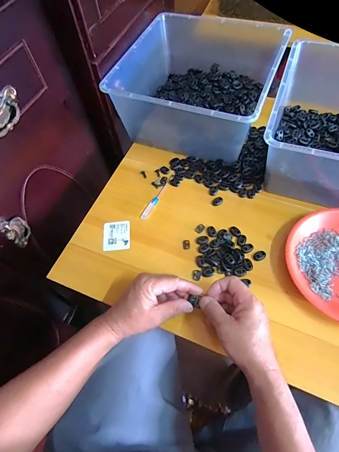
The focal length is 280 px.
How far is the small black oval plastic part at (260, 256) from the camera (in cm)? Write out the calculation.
Edges: (252, 256), (266, 256)
True size ≈ 2.3 cm
Apparent size = 266 - 252 = 14 px
Distance = focal length × true size / apparent size = 280 × 2.3 / 14 = 46.0 cm
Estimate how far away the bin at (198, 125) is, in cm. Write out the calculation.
Edges: (99, 84), (271, 84)
True size ≈ 37.0 cm
Apparent size = 271 - 99 = 172 px
Distance = focal length × true size / apparent size = 280 × 37.0 / 172 = 60.2 cm
